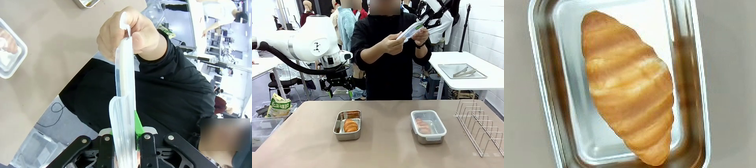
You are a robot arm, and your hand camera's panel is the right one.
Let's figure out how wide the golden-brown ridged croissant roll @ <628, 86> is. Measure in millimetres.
Around 67 millimetres
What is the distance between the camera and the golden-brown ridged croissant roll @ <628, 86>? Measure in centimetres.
Around 29.7 centimetres
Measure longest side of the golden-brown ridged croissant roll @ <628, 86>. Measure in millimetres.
Around 128 millimetres
